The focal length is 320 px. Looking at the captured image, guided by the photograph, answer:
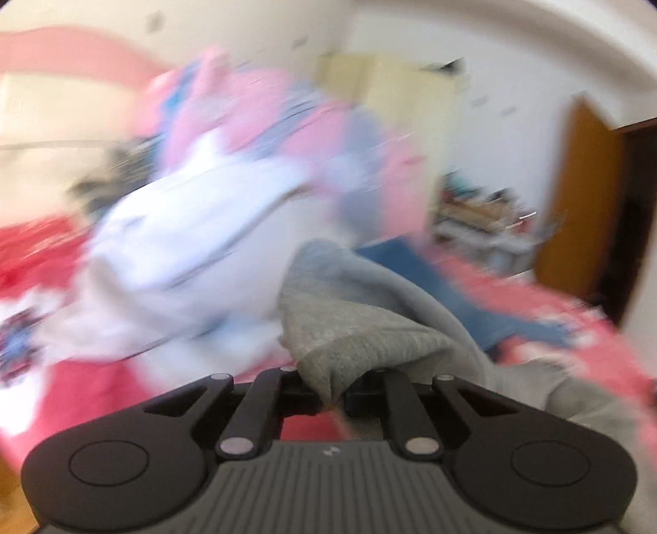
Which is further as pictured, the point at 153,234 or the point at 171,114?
the point at 171,114

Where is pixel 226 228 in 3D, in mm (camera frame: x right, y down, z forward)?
(-110, -43, 329)

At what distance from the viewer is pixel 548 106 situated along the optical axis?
1.98 metres

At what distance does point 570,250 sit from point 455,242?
1088 millimetres

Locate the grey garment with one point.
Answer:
(352, 330)

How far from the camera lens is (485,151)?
224.8 centimetres

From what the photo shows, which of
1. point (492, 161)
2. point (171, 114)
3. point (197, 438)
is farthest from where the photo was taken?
point (492, 161)

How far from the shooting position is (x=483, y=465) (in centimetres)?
5.0

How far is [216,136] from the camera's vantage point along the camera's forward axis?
1.418 feet

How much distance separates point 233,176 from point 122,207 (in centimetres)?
16.4

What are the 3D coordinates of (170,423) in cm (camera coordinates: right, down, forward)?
(-3.9, 3.8, 6.3)

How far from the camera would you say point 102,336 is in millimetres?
250

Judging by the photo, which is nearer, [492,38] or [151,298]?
[151,298]

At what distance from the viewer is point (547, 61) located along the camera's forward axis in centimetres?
186.0

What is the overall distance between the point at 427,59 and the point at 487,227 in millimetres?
1524

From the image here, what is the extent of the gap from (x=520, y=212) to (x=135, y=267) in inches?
97.72

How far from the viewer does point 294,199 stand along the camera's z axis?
389mm

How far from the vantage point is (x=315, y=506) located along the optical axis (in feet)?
0.14
